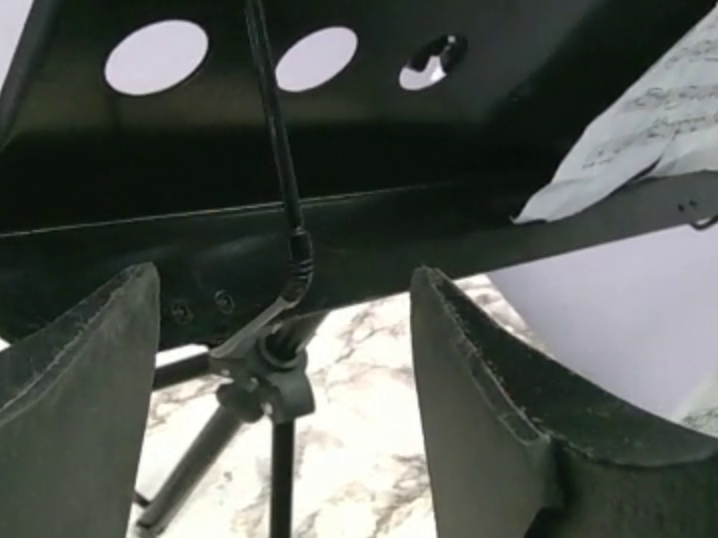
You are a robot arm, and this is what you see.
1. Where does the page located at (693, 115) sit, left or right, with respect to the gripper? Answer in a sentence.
The page located at (693, 115) lies to the gripper's right.
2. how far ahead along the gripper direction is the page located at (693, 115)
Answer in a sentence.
The fingertips would draw even with the page located at (693, 115) after a forward move of 6.3 inches.
